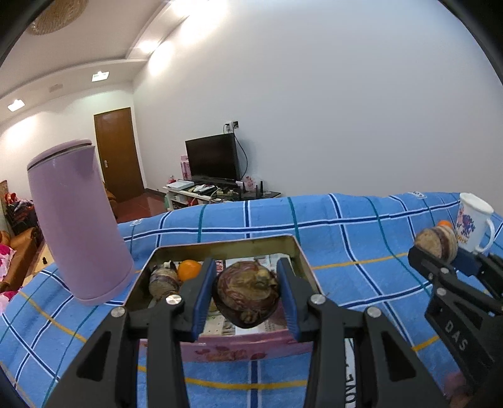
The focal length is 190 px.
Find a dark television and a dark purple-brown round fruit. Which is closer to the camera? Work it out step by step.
Dark television: at (212, 155), depth ≈ 186.2 cm
Dark purple-brown round fruit: at (247, 289), depth ≈ 9.7 cm
Compare the depths: 9.7 < 186.2
Closer: dark purple-brown round fruit
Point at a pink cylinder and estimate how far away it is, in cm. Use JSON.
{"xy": [90, 251], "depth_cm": 19.5}
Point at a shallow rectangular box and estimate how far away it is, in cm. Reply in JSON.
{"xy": [273, 345], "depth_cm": 13.1}
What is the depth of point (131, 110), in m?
3.30
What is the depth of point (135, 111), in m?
3.30
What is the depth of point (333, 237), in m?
0.29
